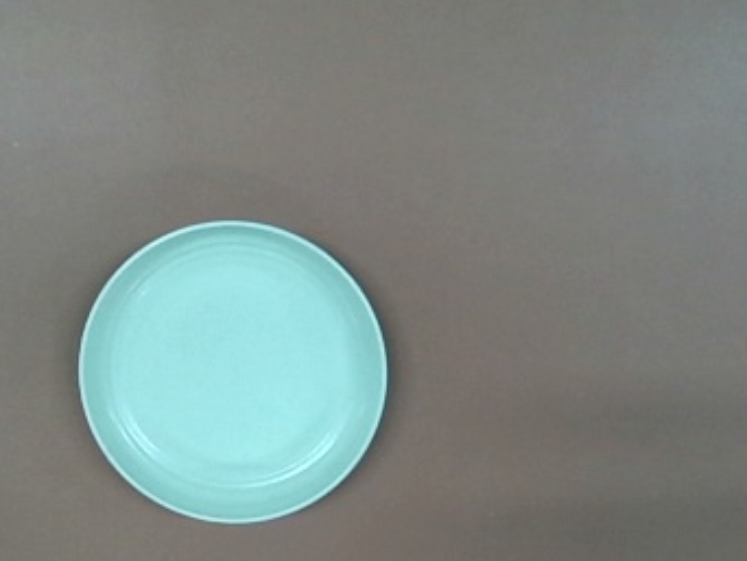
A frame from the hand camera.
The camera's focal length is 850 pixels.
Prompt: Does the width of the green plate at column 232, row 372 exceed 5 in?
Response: Yes.

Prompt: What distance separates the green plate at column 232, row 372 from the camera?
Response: 563 mm, roughly.

